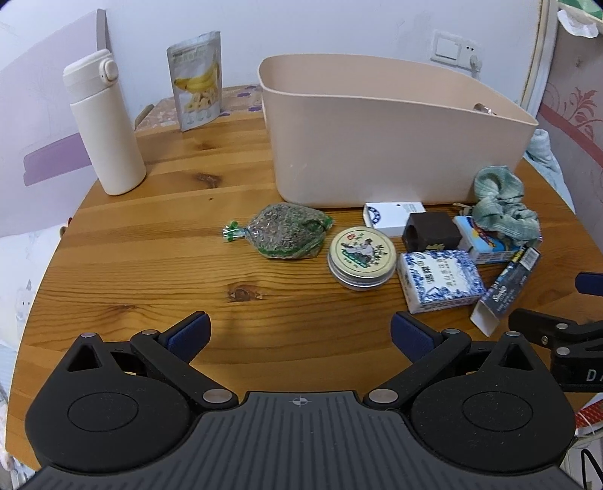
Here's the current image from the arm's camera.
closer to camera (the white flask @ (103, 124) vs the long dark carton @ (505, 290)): The long dark carton
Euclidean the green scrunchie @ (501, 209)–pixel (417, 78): 24.4cm
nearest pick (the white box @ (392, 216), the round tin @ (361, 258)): The round tin
